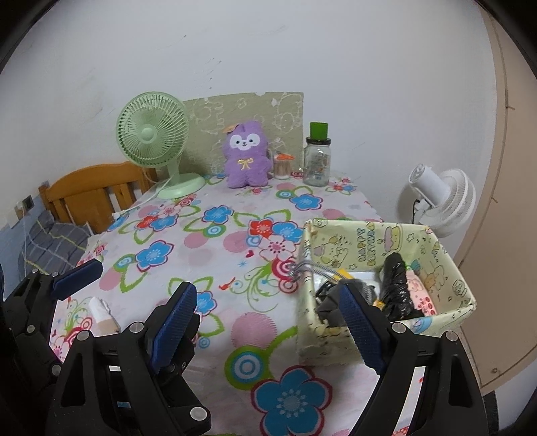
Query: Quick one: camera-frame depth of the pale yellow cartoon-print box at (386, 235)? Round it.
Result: I'd say 25cm.
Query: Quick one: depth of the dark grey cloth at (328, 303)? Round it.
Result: I'd say 18cm.
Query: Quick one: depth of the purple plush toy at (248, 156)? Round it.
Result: I'd say 57cm.
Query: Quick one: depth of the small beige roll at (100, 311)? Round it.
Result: I'd say 23cm.
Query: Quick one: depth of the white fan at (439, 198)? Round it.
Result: I'd say 54cm.
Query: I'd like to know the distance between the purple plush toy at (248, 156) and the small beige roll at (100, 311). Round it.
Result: Close to 53cm.
